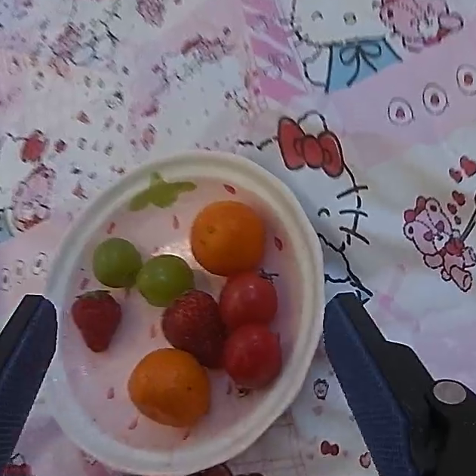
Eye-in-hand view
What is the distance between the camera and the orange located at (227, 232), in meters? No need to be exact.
0.25 m.

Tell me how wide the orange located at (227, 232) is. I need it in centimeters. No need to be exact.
4 cm.

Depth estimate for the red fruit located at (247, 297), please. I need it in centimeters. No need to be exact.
23 cm.

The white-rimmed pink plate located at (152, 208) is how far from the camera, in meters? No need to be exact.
0.32 m.

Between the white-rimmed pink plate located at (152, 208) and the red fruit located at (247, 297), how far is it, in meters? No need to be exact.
0.11 m.

